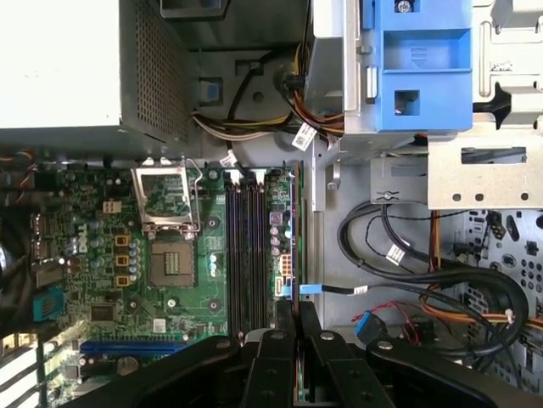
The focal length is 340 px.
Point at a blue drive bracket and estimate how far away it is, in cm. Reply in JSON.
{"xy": [422, 44], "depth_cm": 14.7}
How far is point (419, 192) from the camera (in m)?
0.253
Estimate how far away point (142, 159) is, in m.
0.295
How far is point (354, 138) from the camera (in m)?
0.164
